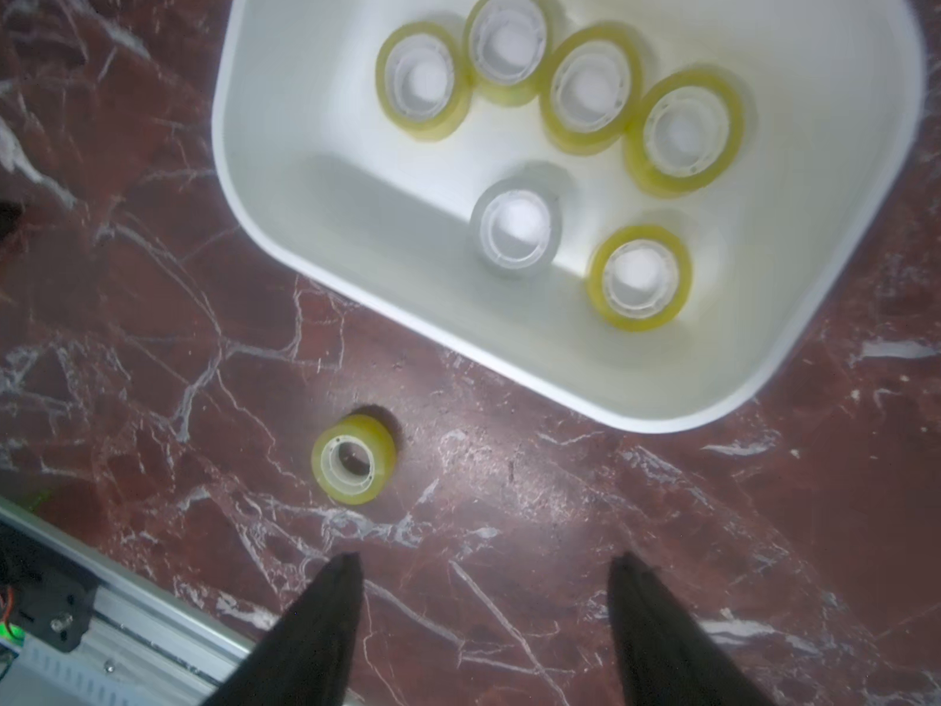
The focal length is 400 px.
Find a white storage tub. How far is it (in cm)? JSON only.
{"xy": [352, 199], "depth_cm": 22.0}
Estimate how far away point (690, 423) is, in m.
0.159
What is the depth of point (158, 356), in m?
0.268
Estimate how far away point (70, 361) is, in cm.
28.1
